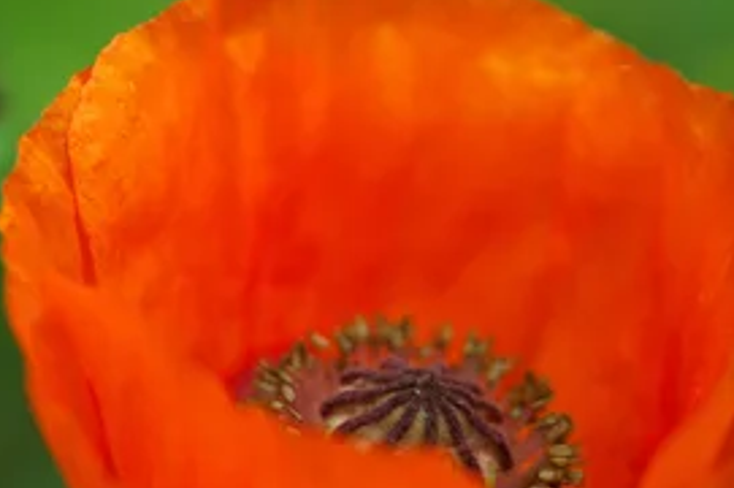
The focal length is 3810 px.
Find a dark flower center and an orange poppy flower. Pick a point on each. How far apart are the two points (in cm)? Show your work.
Dark flower center: pixel (434, 410), depth ≈ 35.6 cm
Orange poppy flower: pixel (364, 413), depth ≈ 35.7 cm
Difference in the image plane ≈ 0.6 cm
Depth difference = 35.7 - 35.6 = 0.1 cm
Distance = √(difference in the image plane² + depth difference²) = √(0.6² + 0.1²) = 0.6 cm
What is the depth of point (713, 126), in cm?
34.0
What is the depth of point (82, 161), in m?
0.334
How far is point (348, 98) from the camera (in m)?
0.362
